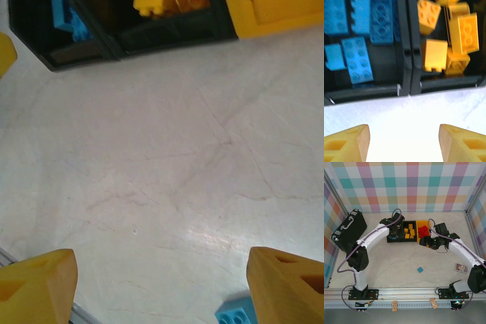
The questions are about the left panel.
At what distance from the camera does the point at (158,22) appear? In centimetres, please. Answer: About 20.9 cm.
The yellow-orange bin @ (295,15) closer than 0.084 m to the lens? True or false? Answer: False.
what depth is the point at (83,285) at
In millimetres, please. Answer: About 401 mm.
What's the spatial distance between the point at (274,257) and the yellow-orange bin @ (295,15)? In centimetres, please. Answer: About 14.8 cm.
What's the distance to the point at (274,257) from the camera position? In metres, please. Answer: About 0.081 m.
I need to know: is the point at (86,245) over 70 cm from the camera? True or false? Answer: False.
